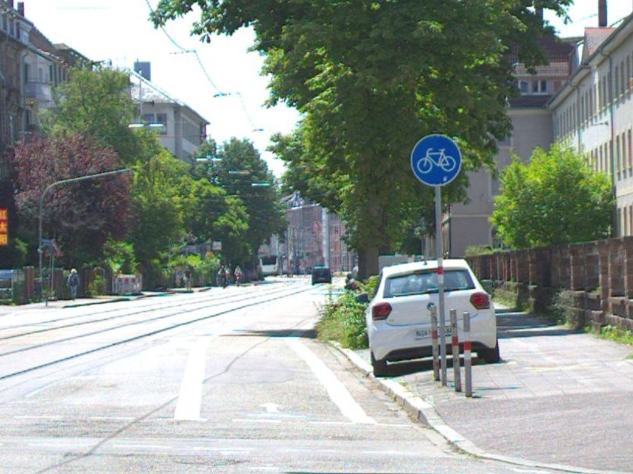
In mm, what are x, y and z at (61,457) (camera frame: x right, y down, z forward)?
(-1972, 1706, 20953)

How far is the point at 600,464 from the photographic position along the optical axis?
20.9 metres

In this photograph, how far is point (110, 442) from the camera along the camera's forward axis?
2291cm

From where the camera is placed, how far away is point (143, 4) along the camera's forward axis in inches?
3002

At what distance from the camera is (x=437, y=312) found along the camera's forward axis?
35.5 m

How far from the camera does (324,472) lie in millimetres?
19912

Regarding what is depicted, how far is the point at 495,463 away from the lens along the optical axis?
21.1 m

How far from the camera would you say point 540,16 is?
193 ft

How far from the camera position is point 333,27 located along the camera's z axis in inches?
2039

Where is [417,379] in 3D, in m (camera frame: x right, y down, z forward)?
(1.29, 1.81, 34.37)

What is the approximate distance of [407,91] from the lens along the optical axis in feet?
173

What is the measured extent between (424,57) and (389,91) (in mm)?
1908

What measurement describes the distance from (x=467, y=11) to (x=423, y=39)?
104 centimetres

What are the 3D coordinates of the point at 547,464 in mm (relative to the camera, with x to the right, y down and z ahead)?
(1813, 1771, 21137)
